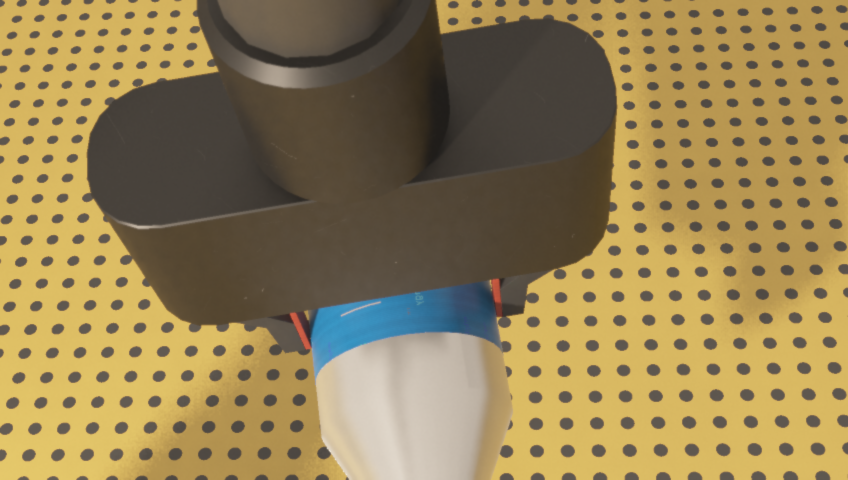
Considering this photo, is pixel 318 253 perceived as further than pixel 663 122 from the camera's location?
No

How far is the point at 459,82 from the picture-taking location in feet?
1.097

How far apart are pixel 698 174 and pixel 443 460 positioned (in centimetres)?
29.0

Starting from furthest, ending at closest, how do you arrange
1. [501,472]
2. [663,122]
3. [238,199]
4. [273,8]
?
1. [663,122]
2. [501,472]
3. [238,199]
4. [273,8]

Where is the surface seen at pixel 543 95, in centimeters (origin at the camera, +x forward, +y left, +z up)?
(33.0, -3.1, 3.7)

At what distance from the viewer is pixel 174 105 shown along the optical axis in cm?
33.9

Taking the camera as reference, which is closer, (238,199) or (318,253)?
(238,199)

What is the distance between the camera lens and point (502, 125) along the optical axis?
32.7 cm

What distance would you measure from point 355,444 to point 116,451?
0.658 feet

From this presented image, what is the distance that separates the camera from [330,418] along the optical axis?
0.416m

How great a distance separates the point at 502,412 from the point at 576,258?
0.234 feet

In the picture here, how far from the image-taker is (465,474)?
0.407 m

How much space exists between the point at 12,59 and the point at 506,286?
1.360 feet

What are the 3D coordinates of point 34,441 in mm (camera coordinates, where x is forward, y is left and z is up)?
(578, 175, -91)

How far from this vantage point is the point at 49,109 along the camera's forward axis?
0.699 meters

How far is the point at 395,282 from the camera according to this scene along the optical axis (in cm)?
36.9

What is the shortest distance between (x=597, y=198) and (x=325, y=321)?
0.118 meters

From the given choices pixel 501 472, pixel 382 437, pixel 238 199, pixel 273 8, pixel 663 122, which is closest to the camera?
pixel 273 8

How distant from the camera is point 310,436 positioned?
1.869ft

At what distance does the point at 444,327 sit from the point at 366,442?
1.75 inches

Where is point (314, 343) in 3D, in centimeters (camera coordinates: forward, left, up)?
(43.6, 3.7, -3.5)

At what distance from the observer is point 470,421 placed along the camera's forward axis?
408 millimetres

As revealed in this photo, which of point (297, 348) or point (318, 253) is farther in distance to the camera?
point (297, 348)
